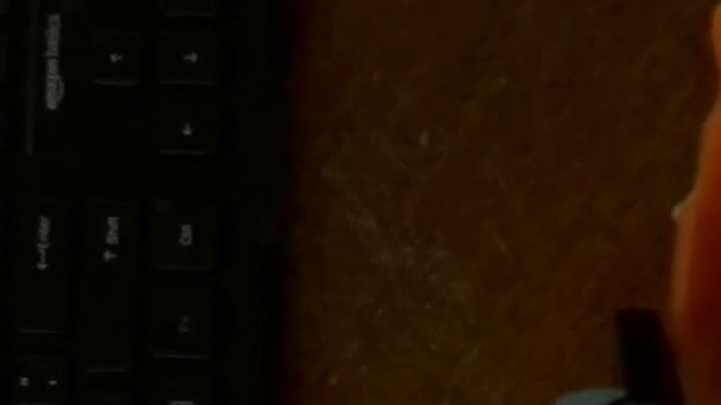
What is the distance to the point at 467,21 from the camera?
0.275 metres

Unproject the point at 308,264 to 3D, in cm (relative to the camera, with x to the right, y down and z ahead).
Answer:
(-1.4, 1.8, 28.2)

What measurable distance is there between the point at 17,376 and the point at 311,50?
0.121 metres

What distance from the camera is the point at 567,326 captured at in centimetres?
25.8

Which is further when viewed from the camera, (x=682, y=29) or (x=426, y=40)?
(x=426, y=40)

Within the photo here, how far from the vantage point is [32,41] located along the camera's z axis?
11.47 inches

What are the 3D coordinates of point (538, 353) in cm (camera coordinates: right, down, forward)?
(4.9, 4.1, 26.0)

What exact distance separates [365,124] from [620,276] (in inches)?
3.32

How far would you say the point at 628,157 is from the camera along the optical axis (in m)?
0.258

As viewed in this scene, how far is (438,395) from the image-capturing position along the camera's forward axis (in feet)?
0.877

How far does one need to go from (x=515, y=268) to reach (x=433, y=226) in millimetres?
26

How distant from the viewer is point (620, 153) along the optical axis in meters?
0.259

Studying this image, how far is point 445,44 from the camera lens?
27.6 centimetres

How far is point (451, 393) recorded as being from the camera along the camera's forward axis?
26.6cm

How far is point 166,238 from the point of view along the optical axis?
0.276 meters

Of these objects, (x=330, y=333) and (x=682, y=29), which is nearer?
(x=682, y=29)

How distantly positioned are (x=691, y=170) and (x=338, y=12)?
110 mm

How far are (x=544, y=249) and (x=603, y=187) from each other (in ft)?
0.077

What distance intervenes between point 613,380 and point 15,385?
16.3 cm

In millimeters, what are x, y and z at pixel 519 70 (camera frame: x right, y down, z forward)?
(44, -37, 269)
